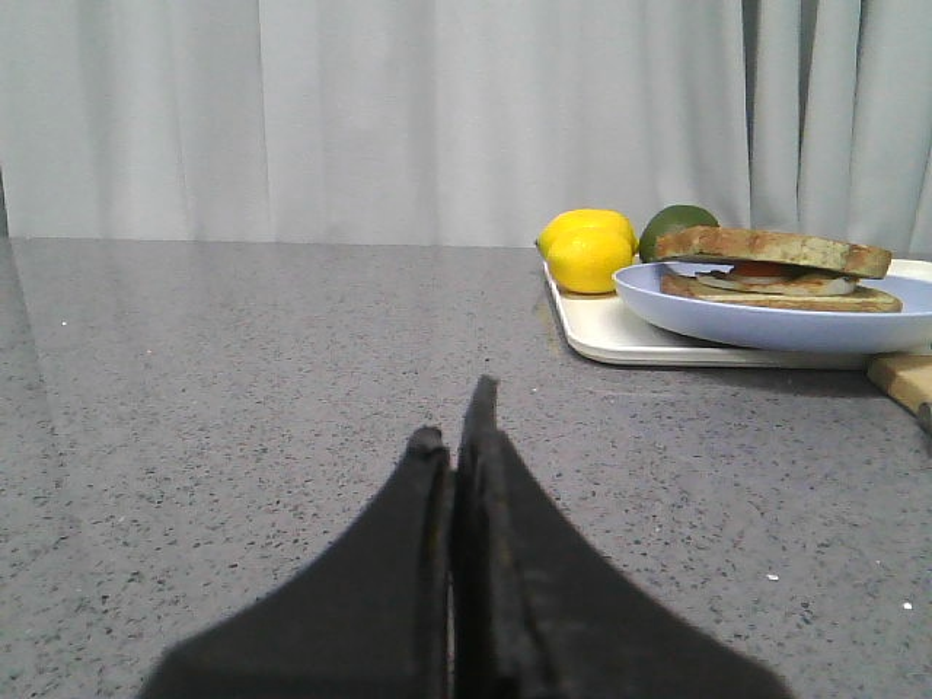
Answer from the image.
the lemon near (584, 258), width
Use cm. 7.1 cm
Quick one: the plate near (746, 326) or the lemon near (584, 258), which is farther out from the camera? The lemon
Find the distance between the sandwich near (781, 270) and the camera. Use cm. 48.9 cm
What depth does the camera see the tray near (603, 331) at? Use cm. 51.5 cm
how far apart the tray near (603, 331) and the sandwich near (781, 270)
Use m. 0.126 m
